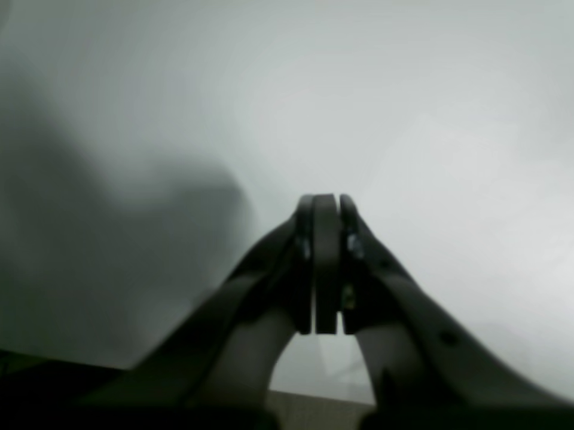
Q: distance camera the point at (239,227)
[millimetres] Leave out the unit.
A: 210
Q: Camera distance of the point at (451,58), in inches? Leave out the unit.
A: 6.7
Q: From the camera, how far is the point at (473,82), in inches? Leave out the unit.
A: 6.5
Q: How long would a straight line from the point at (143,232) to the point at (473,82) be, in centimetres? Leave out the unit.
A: 22.5
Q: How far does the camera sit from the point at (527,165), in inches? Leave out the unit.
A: 6.2
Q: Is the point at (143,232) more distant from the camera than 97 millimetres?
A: Yep.
